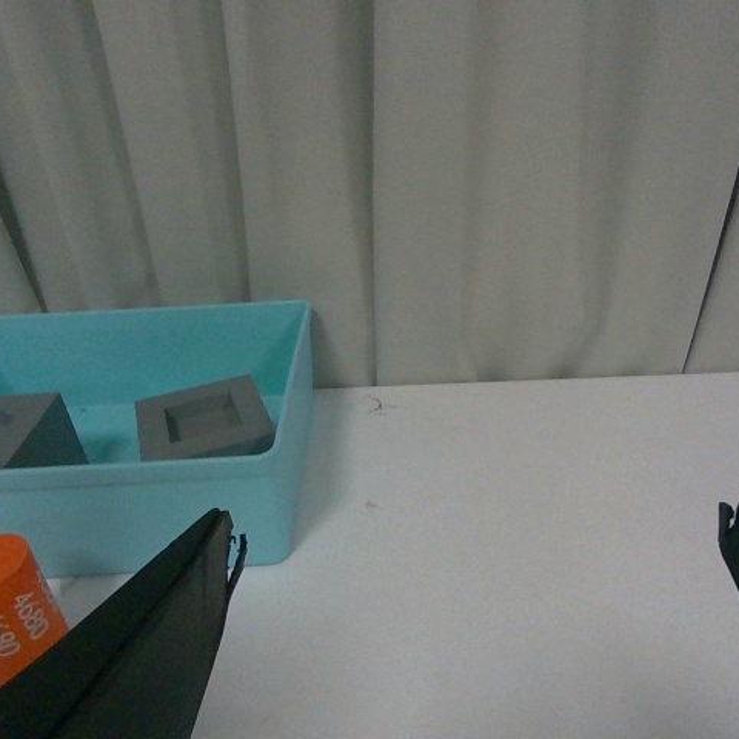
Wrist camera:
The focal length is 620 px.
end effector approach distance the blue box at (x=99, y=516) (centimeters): 22
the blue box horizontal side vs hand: left
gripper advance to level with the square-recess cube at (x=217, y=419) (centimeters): 31
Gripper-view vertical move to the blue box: down
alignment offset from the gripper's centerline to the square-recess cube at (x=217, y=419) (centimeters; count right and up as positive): (-15, -19)
